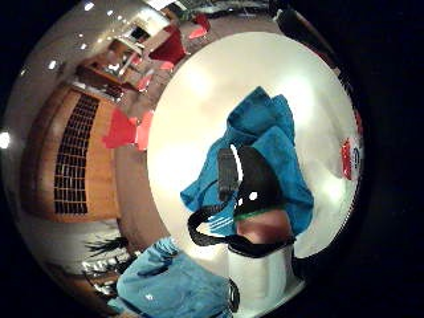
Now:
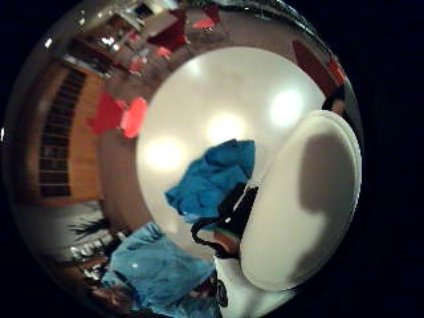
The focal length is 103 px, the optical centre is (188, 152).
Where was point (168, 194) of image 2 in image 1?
[185, 193]
